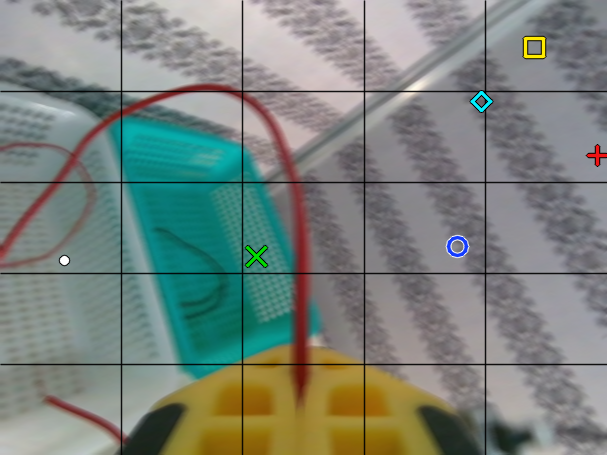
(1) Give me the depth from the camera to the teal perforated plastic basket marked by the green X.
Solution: About 638 millimetres
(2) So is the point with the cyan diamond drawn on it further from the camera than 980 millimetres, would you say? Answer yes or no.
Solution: No
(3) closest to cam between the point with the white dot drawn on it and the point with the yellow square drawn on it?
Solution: The point with the white dot drawn on it
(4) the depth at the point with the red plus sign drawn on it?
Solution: About 561 millimetres
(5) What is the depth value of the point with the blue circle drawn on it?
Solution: About 677 millimetres
